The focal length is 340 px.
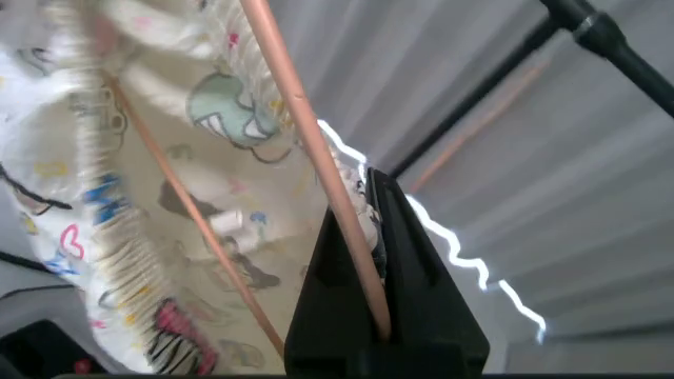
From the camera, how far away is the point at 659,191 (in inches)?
43.01

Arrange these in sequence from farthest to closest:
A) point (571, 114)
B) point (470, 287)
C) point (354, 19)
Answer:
point (470, 287) → point (354, 19) → point (571, 114)

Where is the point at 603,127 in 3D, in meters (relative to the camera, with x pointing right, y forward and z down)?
(0.854, 1.066, -0.193)

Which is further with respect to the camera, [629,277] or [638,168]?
[629,277]

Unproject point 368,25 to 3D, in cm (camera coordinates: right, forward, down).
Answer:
(12.7, 128.8, -61.8)

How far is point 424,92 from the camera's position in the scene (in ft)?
4.30

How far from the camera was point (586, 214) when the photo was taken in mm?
1259

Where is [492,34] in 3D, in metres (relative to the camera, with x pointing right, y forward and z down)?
(0.501, 1.073, -0.491)

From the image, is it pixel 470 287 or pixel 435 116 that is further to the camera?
pixel 470 287

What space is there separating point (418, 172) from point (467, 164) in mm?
208

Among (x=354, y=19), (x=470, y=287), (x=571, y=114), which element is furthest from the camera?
(x=470, y=287)

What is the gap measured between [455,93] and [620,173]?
60.6 cm

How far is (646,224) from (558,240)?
0.28m

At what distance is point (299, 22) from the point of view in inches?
56.66

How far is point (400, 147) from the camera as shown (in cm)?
147.8

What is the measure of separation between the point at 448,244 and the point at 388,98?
782mm

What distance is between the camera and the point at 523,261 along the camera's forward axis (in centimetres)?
152.8

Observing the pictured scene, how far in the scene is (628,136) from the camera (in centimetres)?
104.7

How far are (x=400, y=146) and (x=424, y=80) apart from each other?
11.85 inches

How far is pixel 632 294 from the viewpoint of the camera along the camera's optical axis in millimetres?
1361

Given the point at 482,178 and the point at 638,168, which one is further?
the point at 482,178

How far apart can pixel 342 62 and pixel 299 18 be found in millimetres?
259

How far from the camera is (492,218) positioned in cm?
148.3
